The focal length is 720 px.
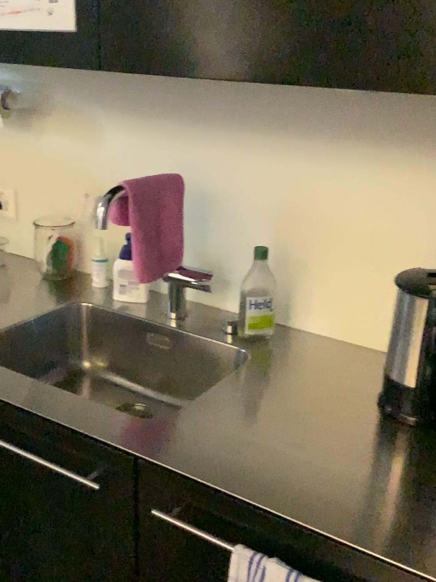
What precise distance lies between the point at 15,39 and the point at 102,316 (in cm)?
64

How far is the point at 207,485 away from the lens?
3.43 feet

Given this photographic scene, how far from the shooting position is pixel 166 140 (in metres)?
1.65

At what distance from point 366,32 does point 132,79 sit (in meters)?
0.78

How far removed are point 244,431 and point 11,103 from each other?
1149mm

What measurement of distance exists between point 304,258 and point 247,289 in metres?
0.14

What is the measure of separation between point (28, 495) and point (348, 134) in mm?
914

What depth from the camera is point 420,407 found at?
3.89 ft

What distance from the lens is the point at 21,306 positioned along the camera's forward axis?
1.65 m

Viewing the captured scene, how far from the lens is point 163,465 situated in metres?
1.08

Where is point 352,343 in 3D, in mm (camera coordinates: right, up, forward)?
(287, -112, 1540)

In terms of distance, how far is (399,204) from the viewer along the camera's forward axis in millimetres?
1401

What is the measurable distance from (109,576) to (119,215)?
0.68 m

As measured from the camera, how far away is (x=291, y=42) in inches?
41.4

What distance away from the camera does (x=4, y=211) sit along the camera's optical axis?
200cm

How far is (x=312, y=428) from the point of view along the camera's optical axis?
1.20 meters

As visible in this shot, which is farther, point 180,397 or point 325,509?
point 180,397

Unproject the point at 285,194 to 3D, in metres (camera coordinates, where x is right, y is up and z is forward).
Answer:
(0.14, 0.20, 1.53)

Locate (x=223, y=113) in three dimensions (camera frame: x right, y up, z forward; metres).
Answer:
(0.01, 0.38, 1.55)
